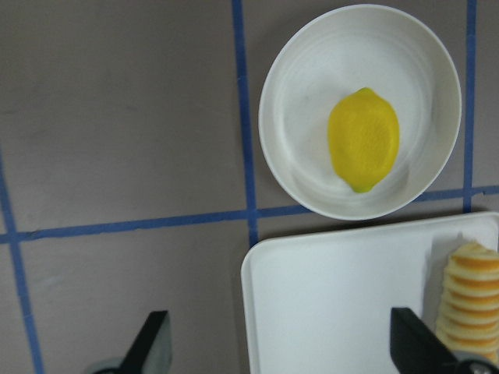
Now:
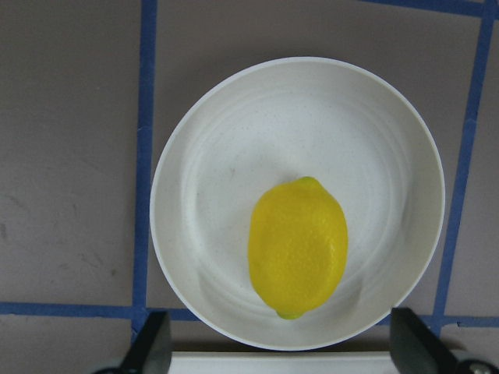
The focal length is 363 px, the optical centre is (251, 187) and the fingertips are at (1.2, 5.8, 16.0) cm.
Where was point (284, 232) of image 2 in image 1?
[357, 122]
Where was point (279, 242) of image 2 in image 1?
[355, 129]
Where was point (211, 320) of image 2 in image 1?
[309, 205]
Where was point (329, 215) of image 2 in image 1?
[385, 108]
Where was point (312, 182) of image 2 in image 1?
[368, 90]
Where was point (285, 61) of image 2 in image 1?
[337, 11]
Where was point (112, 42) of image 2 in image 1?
[214, 20]
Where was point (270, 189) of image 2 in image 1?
[339, 102]
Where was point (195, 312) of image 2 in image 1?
[299, 200]
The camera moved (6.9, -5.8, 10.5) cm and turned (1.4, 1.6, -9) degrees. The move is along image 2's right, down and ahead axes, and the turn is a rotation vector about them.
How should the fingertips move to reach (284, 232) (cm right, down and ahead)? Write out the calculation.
Match in image 1: (357, 122)
Lens distortion: small
With the camera's turn undone = (357, 122) rotated by (-1.4, -1.6, 9) degrees = (354, 148)
Disparity in y = 148 − 232 = -84 px
Pixels from centre = 148 − 187 = -39 px
Depth = (focal length × move down − pixels from centre × move ahead) / disparity = (363 × (-5.8) − (-39) × 10.5) / (-84) = (-2105.4 − (-409.5)) / (-84) = -1695.9 / (-84) = 20.2 cm
Right of the camera = (x − centre x) × depth / focal length = (284 − 251) × 20.2 / 363 = 1.8 cm
Down from the camera = (y − centre y) × depth / focal length = (232 − 187) × 20.2 / 363 = 2.5 cm
From the fingertips = (right, down, depth) − fingertips = (1.8, 2.5, 20.2) − (1.2, 5.8, 16.0) = (0.6, -3.3, 4.2) cm
Is that point where the fingertips would close? no
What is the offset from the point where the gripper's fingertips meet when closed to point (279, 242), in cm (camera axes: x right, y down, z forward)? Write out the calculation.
Match in image 1: (355, 129)
Lens distortion: small
With the camera's turn undone = (355, 129) rotated by (-1.4, -1.6, 9) degrees = (351, 154)
Disparity in y = 154 − 242 = -88 px
Pixels from centre = 154 − 187 = -33 px
Depth = (focal length × move down − pixels from centre × move ahead) / disparity = (363 × (-5.8) − (-33) × 10.5) / (-88) = (-2105.4 − (-346.5)) / (-88) = -1758.9 / (-88) = 20.0 cm
Right of the camera = (x − centre x) × depth / focal length = (279 − 251) × 20.0 / 363 = 1.5 cm
Down from the camera = (y − centre y) × depth / focal length = (242 − 187) × 20.0 / 363 = 3.0 cm
From the fingertips = (right, down, depth) − fingertips = (1.5, 3.0, 20.0) − (1.2, 5.8, 16.0) = (0.3, -2.8, 4.0) cm
Is that point where the fingertips would close? no
